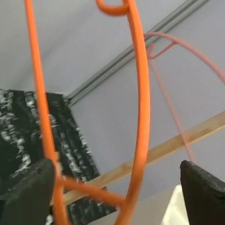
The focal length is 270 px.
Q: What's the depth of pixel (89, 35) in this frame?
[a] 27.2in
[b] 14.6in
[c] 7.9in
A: [a]
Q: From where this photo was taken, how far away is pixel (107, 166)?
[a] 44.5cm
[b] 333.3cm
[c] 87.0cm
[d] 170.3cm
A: [c]
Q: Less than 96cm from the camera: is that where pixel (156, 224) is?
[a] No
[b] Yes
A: [b]
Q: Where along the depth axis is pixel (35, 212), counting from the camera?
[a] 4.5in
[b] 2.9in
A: [a]
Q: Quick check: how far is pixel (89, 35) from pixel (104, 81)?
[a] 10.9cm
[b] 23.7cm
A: [b]
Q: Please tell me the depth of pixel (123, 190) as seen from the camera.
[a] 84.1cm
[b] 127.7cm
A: [a]
